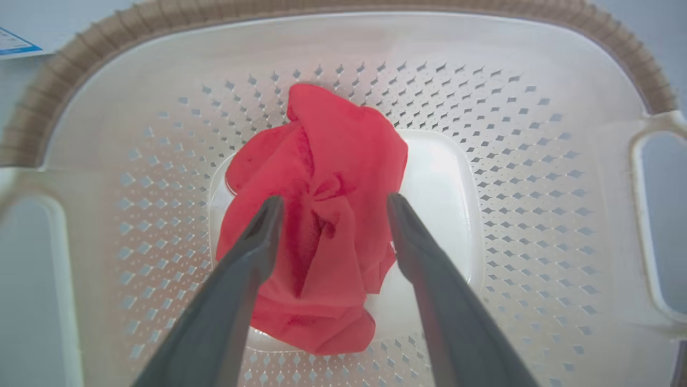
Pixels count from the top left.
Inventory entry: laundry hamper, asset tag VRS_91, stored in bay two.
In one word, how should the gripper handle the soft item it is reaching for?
Gently
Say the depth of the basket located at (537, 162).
20.8 cm
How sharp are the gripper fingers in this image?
Somewhat blurry
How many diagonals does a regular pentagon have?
A regular pentagon has five diagonals.
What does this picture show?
A gripper's two fingers reach over a pale perforated basket with a crumpled red cloth inside.
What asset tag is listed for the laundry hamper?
VRS_91
